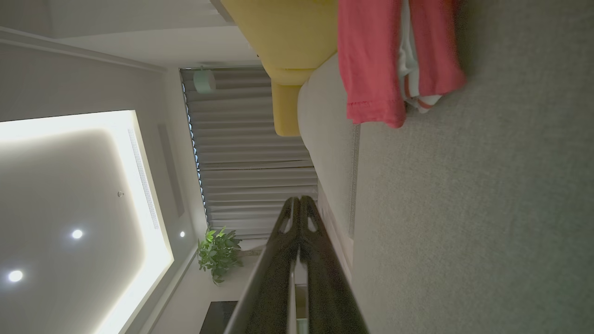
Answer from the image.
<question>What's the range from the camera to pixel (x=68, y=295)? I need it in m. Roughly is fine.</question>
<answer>Roughly 1.97 m.</answer>
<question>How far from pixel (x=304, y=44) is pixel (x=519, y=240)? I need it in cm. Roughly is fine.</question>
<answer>Somewhere around 83 cm.</answer>
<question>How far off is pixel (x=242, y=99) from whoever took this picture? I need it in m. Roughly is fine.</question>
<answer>I'd estimate 3.47 m.</answer>
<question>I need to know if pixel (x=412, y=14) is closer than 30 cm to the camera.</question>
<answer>yes</answer>
